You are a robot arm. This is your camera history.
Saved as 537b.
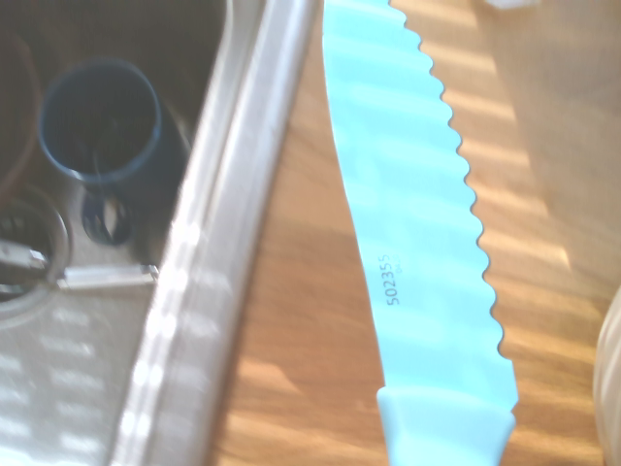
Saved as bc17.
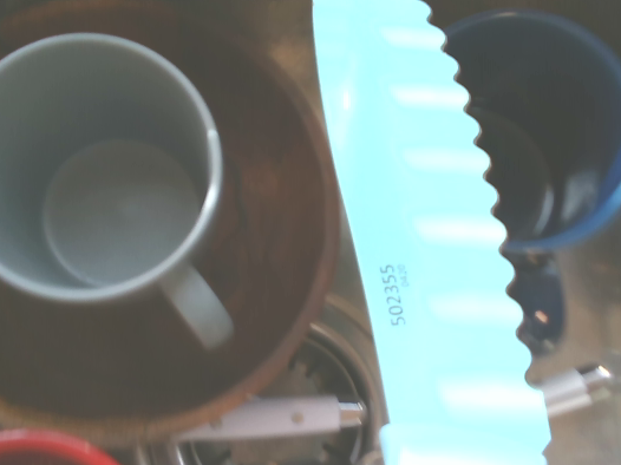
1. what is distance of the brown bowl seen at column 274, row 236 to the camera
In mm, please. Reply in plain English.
Approximately 325 millimeters.
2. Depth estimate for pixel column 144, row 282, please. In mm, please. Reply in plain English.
Depth: 249 millimeters.
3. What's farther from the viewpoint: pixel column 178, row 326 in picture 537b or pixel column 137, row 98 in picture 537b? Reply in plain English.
The farther one is pixel column 137, row 98 in picture 537b.
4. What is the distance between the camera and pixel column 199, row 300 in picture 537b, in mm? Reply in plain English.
It's roughly 288 millimeters from the lens.
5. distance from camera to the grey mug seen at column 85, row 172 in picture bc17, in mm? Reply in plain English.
I'd say 325 millimeters.
